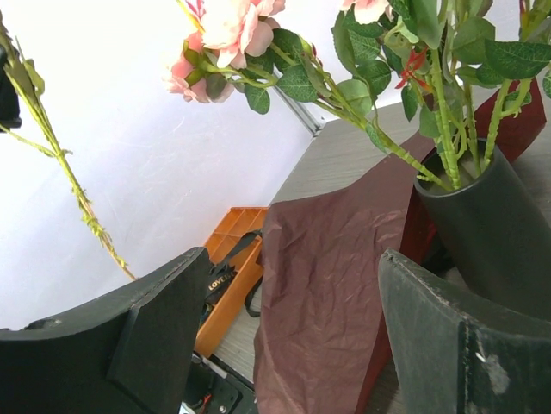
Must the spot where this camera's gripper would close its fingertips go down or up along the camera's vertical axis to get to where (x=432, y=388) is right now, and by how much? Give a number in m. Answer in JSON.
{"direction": "down", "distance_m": 0.025}

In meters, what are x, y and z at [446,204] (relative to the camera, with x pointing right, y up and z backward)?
(0.137, 0.002, -0.289)

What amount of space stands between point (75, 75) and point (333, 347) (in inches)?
30.42

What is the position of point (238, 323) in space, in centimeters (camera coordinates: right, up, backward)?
(-7.3, -22.9, -74.0)

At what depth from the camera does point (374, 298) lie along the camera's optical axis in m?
0.534

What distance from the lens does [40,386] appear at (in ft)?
0.188

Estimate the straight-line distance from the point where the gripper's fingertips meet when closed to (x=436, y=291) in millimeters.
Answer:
66

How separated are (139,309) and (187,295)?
1.42 inches

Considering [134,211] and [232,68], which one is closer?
[232,68]

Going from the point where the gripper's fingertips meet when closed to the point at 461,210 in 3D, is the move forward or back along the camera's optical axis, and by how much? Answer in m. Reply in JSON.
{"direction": "forward", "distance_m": 0.136}

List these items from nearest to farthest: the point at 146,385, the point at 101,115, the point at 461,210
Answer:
the point at 146,385, the point at 461,210, the point at 101,115

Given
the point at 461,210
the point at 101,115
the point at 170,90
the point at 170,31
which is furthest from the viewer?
the point at 170,31

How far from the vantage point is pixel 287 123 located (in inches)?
45.40

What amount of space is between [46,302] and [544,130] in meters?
0.977

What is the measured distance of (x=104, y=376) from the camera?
0.073 meters

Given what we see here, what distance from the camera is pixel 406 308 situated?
110 millimetres

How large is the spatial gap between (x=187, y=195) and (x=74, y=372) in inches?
36.87

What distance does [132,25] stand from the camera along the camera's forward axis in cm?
89.8

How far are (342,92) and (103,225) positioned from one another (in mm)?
737

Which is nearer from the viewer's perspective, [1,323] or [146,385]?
[146,385]

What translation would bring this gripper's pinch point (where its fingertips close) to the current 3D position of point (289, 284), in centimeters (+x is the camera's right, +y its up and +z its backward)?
(1.9, -11.1, -48.3)

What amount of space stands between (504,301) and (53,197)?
842 millimetres

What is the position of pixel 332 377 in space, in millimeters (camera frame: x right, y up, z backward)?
(79, -232, -498)

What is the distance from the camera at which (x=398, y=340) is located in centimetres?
12.0

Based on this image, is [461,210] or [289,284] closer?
[461,210]

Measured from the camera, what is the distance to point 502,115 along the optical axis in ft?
0.817

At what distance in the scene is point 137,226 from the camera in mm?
909
